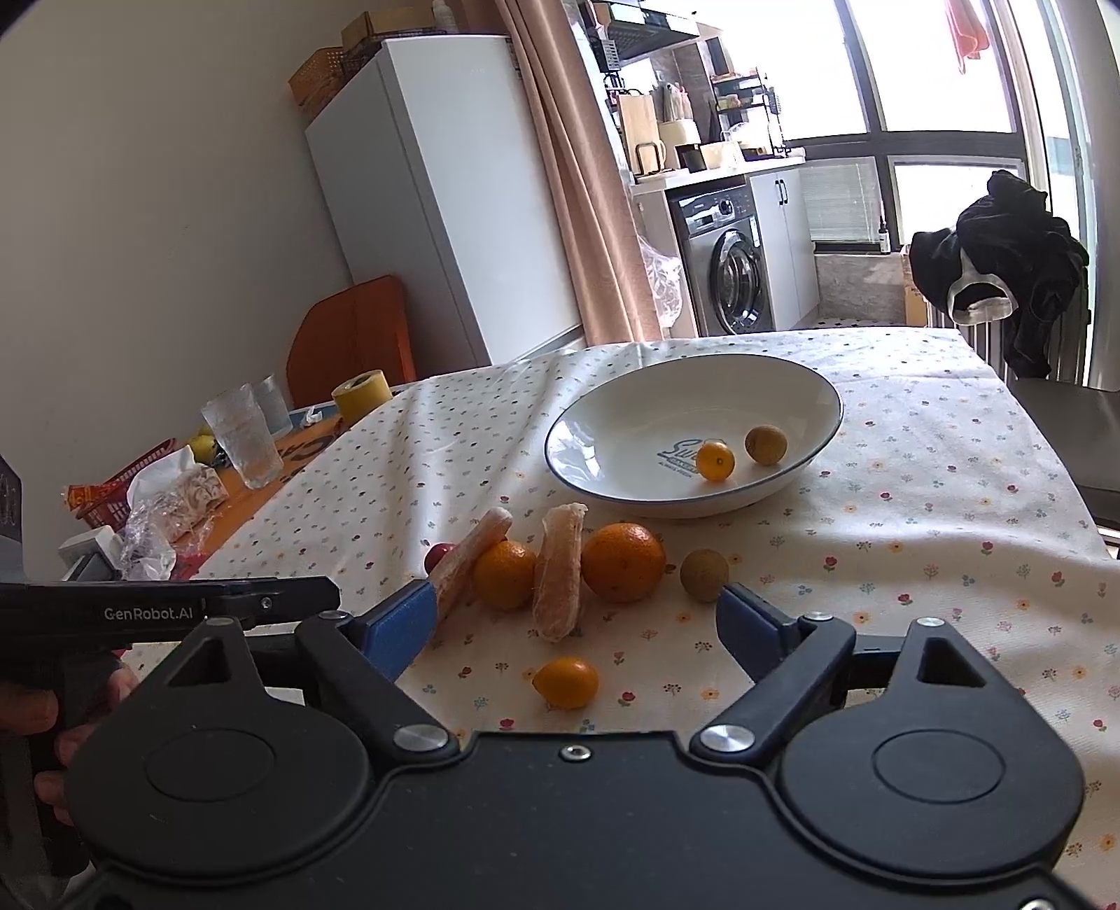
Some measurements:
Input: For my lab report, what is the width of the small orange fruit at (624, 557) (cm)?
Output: 4 cm, roughly.
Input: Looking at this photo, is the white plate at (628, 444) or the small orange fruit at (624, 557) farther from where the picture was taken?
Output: The white plate sits farther back.
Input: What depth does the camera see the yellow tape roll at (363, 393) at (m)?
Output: About 0.66 m from the camera.
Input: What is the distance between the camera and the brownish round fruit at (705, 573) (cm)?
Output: 25 cm from the camera.
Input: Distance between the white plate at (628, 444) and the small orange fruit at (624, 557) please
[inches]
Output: Around 6 in.
